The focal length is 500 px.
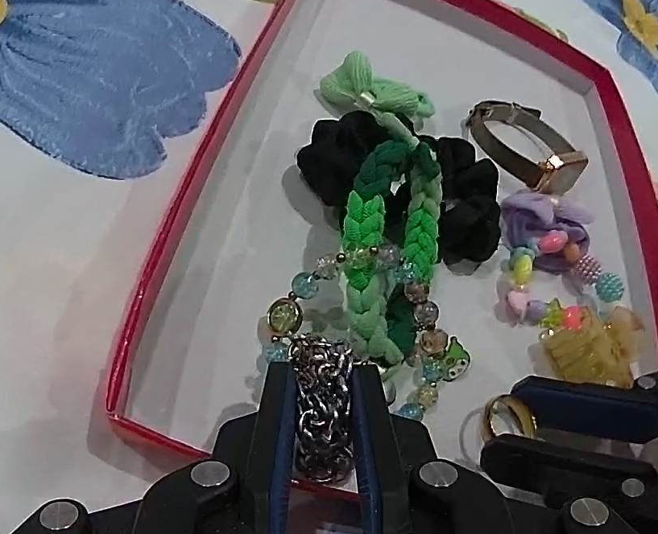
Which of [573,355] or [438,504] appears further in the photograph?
[573,355]

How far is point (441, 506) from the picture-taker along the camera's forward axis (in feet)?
0.239

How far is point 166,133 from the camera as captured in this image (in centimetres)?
16.4

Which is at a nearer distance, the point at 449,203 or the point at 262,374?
the point at 262,374

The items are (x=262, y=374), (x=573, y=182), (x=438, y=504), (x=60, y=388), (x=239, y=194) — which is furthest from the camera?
(x=573, y=182)

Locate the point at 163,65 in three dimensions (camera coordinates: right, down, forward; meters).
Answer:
(-0.064, -0.079, 0.175)

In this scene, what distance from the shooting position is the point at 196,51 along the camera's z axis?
18.6 centimetres

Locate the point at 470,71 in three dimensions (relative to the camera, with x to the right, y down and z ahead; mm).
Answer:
(83, -113, 264)

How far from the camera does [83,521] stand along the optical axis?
2.55 inches

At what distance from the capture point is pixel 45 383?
0.113 metres

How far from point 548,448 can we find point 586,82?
273 mm

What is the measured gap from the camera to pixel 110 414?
101 mm

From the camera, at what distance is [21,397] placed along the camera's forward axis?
107 mm

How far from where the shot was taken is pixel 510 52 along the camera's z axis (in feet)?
0.957

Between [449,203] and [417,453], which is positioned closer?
[417,453]

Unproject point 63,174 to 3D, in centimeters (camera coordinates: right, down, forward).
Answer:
(-8.3, -2.9, 13.8)

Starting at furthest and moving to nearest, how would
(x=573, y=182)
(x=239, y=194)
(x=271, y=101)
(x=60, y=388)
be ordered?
(x=573, y=182) > (x=271, y=101) > (x=239, y=194) > (x=60, y=388)

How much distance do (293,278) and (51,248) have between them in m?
0.073

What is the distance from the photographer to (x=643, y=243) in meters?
0.223

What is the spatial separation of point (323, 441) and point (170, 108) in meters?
0.127

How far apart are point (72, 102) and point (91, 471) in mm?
122

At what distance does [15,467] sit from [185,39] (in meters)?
0.170
